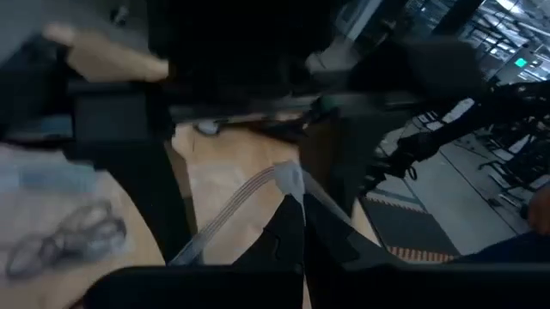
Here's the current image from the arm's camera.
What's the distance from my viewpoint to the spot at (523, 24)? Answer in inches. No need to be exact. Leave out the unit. 165
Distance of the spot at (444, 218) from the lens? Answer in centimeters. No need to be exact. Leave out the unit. 260
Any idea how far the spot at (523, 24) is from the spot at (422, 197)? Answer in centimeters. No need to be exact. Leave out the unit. 368
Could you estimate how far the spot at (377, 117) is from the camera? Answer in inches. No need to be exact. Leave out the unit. 4
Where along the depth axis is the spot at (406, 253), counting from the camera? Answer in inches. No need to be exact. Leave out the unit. 73
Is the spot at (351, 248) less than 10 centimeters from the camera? yep
